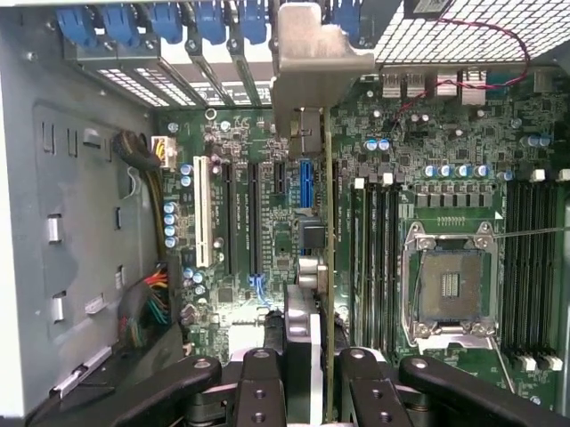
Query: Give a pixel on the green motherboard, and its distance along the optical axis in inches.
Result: (267, 221), 11 inches
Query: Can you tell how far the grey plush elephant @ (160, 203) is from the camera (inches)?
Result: grey plush elephant not visible
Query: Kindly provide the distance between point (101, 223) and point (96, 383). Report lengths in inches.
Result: 3
